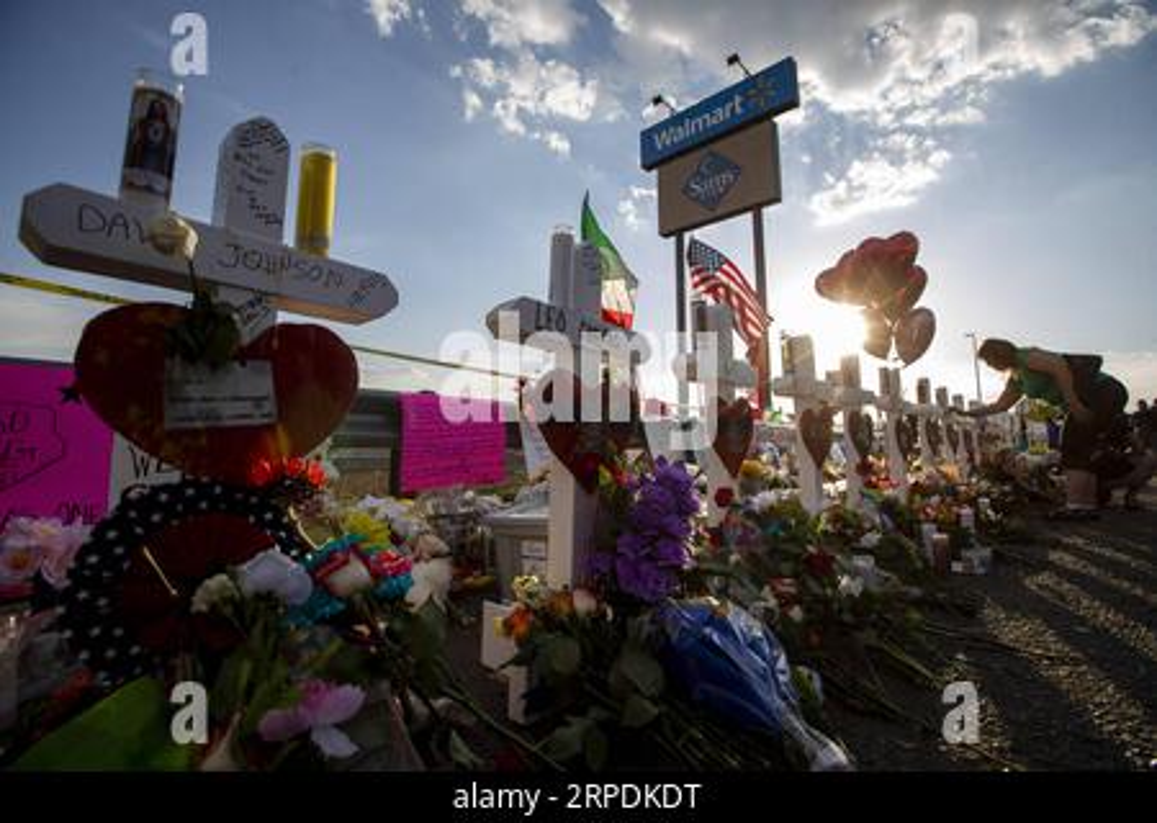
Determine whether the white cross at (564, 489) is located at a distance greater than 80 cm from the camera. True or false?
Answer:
true
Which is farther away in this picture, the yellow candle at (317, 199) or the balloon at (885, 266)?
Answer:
balloon
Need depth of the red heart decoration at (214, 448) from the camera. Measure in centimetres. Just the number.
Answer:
94.5
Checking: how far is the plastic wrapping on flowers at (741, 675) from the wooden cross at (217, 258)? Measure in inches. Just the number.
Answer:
45.0
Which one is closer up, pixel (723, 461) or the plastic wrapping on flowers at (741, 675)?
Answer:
plastic wrapping on flowers at (741, 675)
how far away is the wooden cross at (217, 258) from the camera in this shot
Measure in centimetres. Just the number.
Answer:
104.6
